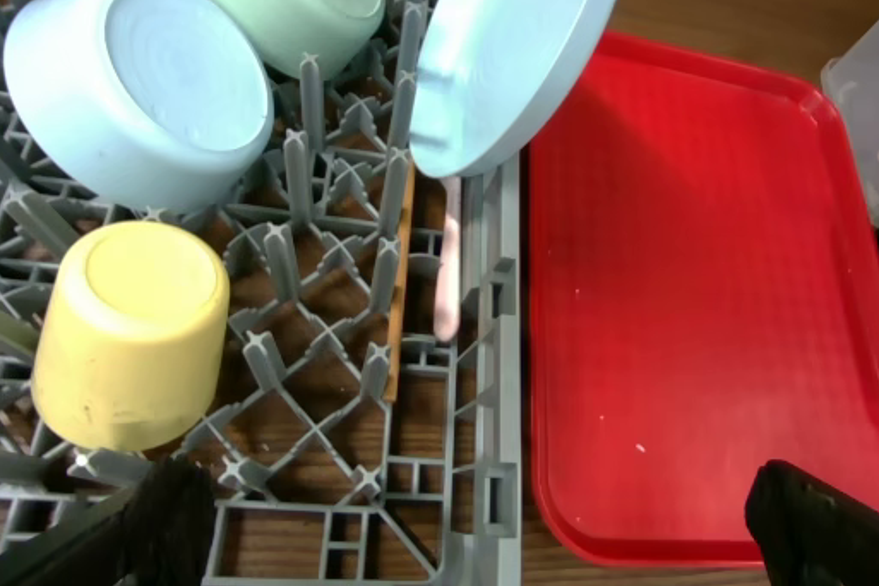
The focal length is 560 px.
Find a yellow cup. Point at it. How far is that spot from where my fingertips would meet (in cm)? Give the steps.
Where the fingertips would meet: pixel (478, 491), depth ≈ 9.5 cm
Yellow cup: pixel (129, 333), depth ≈ 19.6 cm
Forward = object depth - fingertip depth = 19.6 - 9.5 = 10.1 cm
Right of the fingertips ≈ -12.5 cm
Down from the fingertips ≈ -2.0 cm
Distance = sqrt(forward^2 + right^2 + down^2) = sqrt(10.1^2 + (-12.5)^2 + (-2.0)^2) = 16.2 cm
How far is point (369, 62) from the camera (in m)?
0.39
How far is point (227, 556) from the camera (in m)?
0.27
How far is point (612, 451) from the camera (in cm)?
34.9
